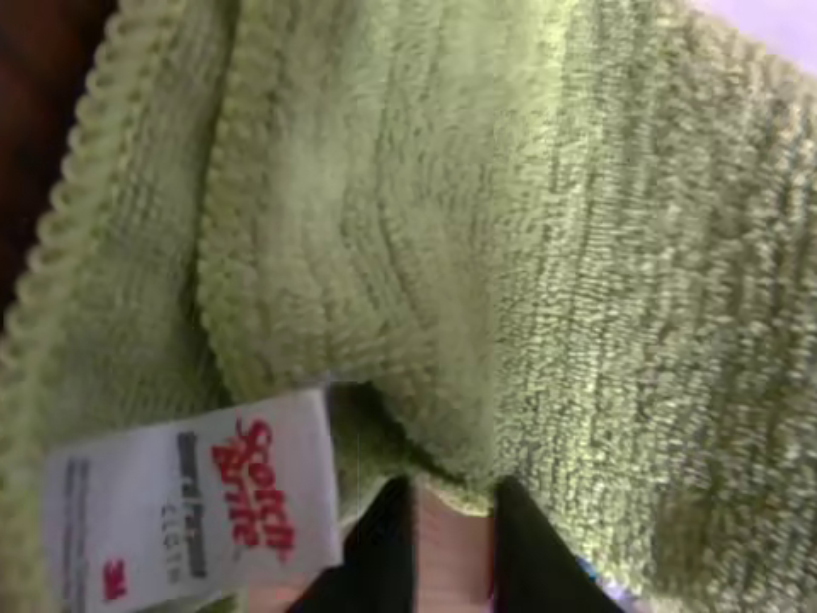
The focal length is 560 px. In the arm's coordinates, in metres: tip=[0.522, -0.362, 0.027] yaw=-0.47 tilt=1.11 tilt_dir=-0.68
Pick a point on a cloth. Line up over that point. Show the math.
Cloth: pixel (576, 223)
Going straight down, the gripper lands at: (415, 494)
Gap right in the image: about 0.046 m
Gap up in the image: about 0.033 m
Image right, in the arm's axes = (cos(yaw), sin(yaw)) = (cos(-0.47), sin(-0.47)) = (0.892, -0.453)
Image up, in the arm's axes = (-sin(yaw), cos(yaw)) = (0.453, 0.892)
Move = gap right * image right + gap up * image up = 0.046 * (0.892, -0.453) + 0.033 * (0.453, 0.892) = (0.056, 0.009) m
Target = tip + move = (0.522, -0.362) + (0.056, 0.009) = (0.578, -0.353) m
Distance to move = sqrt(0.056^2 + 0.009^2) = 0.057 m
Lined up to begin with (within 0.02 m)? 0.057 >= 0.02, so no
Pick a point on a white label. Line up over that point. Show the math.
White label: pixel (193, 501)
Going straight down, the gripper lands at: (415, 494)
Gap right in the image: about -0.029 m
Gap up in the image: about 0.026 m
Image right, in the arm's axes = (cos(yaw), sin(yaw)) = (cos(-0.47), sin(-0.47)) = (0.892, -0.453)
Image up, in the arm's axes = (-sin(yaw), cos(yaw)) = (0.453, 0.892)
Move = gap right * image right + gap up * image up = -0.029 * (0.892, -0.453) + 0.026 * (0.453, 0.892) = (-0.014, 0.036) m
Target = tip + move = (0.522, -0.362) + (-0.014, 0.036) = (0.508, -0.326) m
Distance to move = sqrt((-0.014)^2 + 0.036^2) = 0.039 m
Lined up to begin with (within 0.02 m)? 0.039 >= 0.02, so no
